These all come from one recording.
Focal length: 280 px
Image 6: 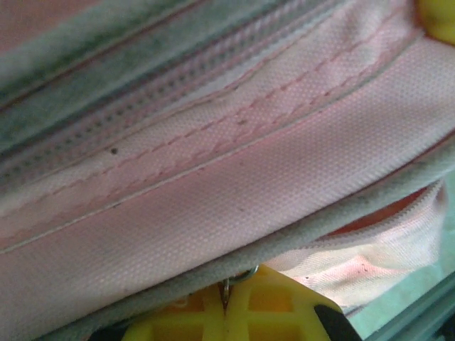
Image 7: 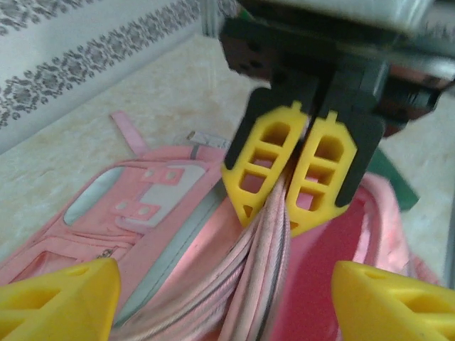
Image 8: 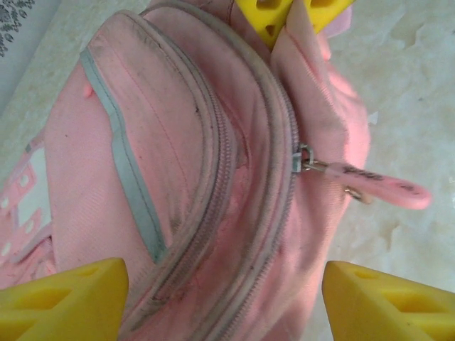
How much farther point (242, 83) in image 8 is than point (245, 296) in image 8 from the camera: 0.020m.
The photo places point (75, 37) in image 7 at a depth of 0.562m.
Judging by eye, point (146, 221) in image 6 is 0.065m from the camera.
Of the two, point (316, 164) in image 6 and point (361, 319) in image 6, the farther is point (361, 319) in image 6.
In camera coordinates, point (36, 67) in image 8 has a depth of 0.525m.
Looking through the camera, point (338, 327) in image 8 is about 0.084m away.
